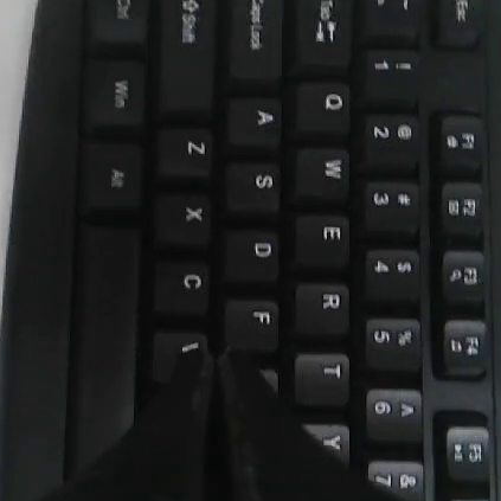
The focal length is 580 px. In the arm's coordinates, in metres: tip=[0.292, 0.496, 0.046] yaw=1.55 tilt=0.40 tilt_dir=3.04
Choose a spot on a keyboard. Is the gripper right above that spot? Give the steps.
Keyboard: at (281, 180)
Where the gripper would land: (205, 392)
Gap right in the picture ≈ 0.021 m
Gap up in the picture ≈ 0.058 m
Picture right, in the arm's axes = (cos(yaw), sin(yaw)) = (cos(1.55), sin(1.55)) = (0.021, 1.000)
Picture up, in the arm's axes = (-sin(yaw), cos(yaw)) = (-1.000, 0.021)
Move = gap right * picture right + gap up * picture up = 0.021 * (0.021, 1.000) + 0.058 * (-1.000, 0.021) = (-0.058, 0.022) m
Target = tip + move = (0.292, 0.496) + (-0.058, 0.022) = (0.234, 0.518) m
Distance to move = sqrt((-0.058)^2 + 0.022^2) = 0.062 m
Lined up (within 0.02 m)? 0.062 >= 0.02, so no
